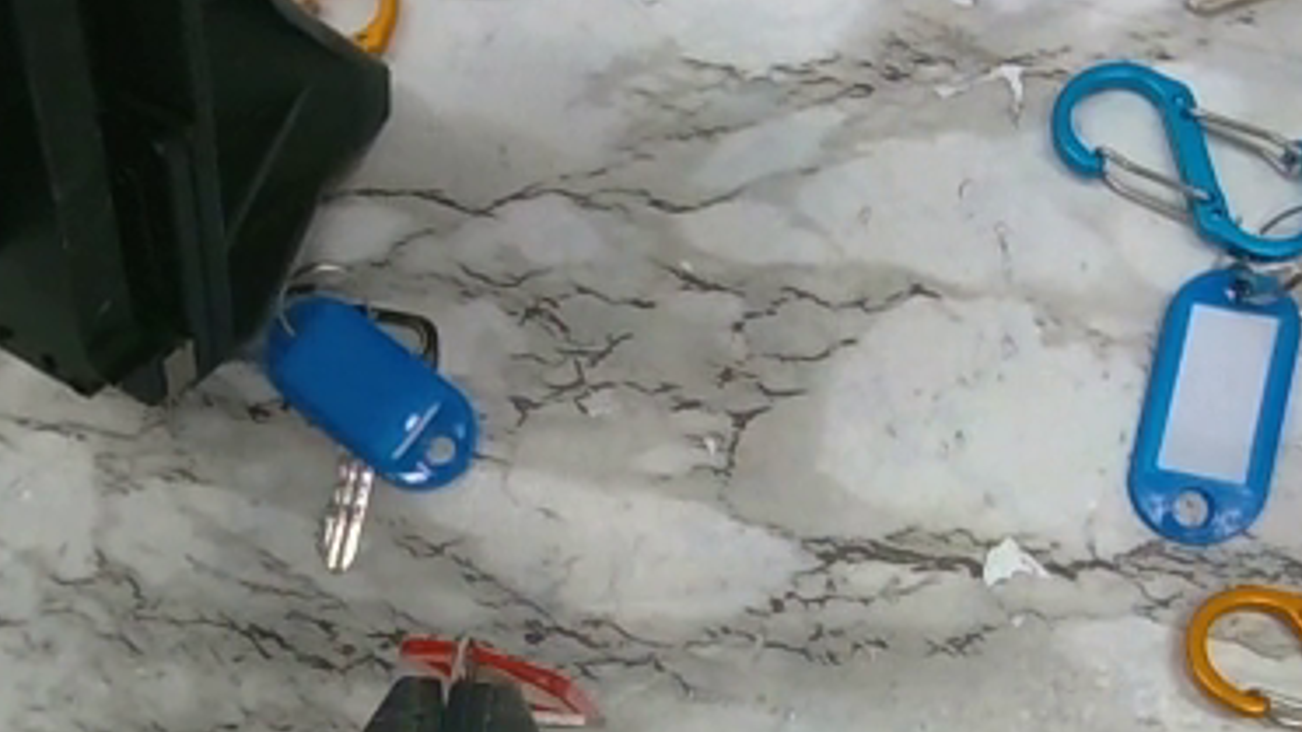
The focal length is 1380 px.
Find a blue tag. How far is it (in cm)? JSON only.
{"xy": [341, 369], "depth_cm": 26.8}
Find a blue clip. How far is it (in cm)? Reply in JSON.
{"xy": [1195, 194], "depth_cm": 23.7}
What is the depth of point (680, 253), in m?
0.26
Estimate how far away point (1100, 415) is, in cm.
24.1
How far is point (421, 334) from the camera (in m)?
0.27
